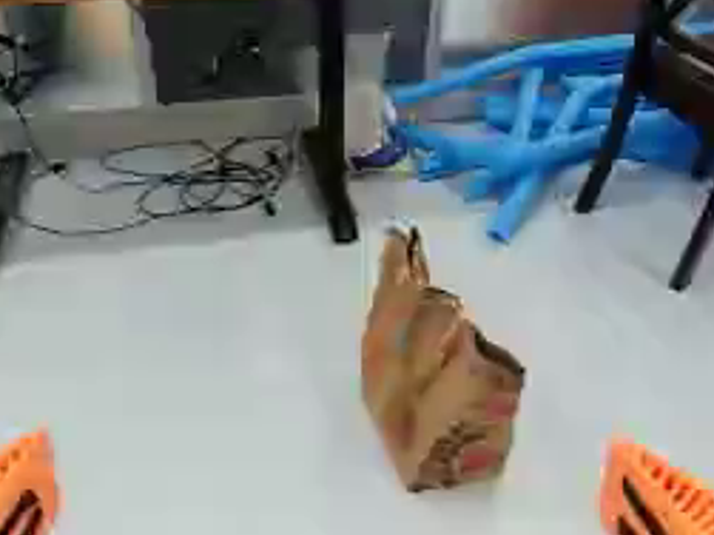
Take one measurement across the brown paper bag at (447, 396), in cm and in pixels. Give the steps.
Actual size ≈ 41.5 cm
Edges: (382, 263), (488, 477)
Size in the image = √((488 - 382)² + (477 - 263)²) = 239 px
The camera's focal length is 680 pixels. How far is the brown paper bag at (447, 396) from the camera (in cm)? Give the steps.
Depth = focal length × actual size / size in the image = 680 × 41.5 / 239 = 118.1 cm
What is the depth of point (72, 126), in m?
2.016
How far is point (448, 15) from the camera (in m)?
2.059
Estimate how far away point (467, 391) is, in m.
1.014
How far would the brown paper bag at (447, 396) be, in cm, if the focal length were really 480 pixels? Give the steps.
Depth = focal length × actual size / size in the image = 480 × 41.5 / 239 = 83.3 cm
